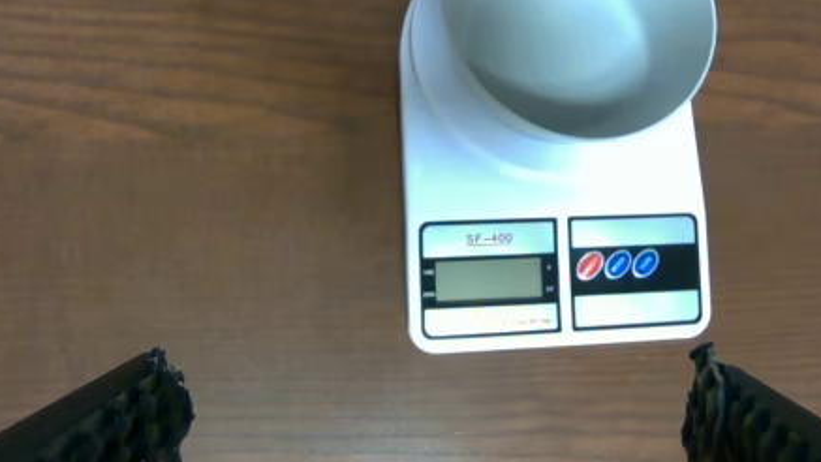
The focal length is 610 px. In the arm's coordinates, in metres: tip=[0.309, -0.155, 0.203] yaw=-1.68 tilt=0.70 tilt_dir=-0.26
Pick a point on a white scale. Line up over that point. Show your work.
White scale: pixel (558, 222)
Where the gripper would land: (385, 355)
Error right in the image ≈ 0.081 m
Error up in the image ≈ 0.064 m
Image right, in the arm's axes = (cos(yaw), sin(yaw)) = (cos(-1.68), sin(-1.68)) = (-0.109, -0.994)
Image up, in the arm's axes = (-sin(yaw), cos(yaw)) = (0.994, -0.109)
Move = error right * image right + error up * image up = 0.081 * (-0.109, -0.994) + 0.064 * (0.994, -0.109) = (0.055, -0.087) m
Goal = tip + move = (0.309, -0.155) + (0.055, -0.087) = (0.364, -0.242) m
Length of the move = sqrt(0.055^2 + (-0.087)^2) = 0.103 m
Already lined up (within 0.02 m)? 0.103 >= 0.02, so no
